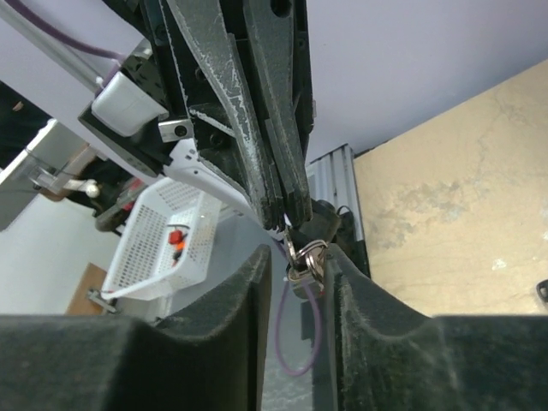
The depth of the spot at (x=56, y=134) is 1101 mm.
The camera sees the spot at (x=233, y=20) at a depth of 140 mm.
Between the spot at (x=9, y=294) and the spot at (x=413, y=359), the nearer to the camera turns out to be the spot at (x=413, y=359).
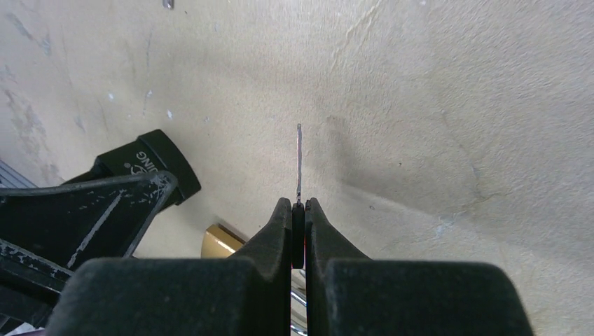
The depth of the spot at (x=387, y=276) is 33 mm.
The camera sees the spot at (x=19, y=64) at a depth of 308 mm.
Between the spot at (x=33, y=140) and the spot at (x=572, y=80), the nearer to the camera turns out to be the spot at (x=572, y=80).
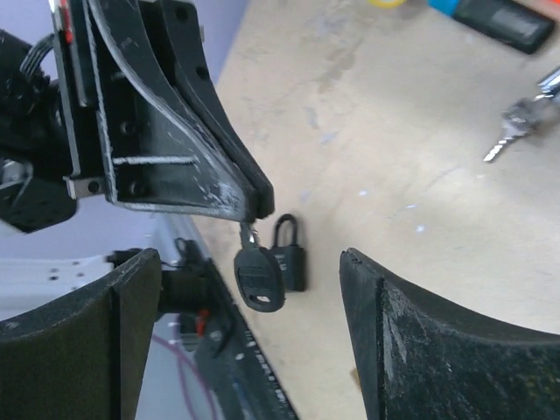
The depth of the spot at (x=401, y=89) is 356 mm.
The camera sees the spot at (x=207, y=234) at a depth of 609 mm.
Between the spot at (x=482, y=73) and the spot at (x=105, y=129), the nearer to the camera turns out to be the spot at (x=105, y=129).
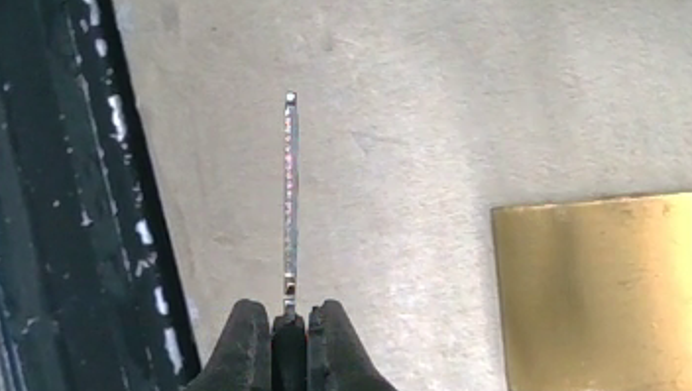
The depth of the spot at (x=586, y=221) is 192 mm.
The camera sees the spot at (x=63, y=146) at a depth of 261 mm.
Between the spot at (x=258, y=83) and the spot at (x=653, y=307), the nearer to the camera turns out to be the spot at (x=653, y=307).
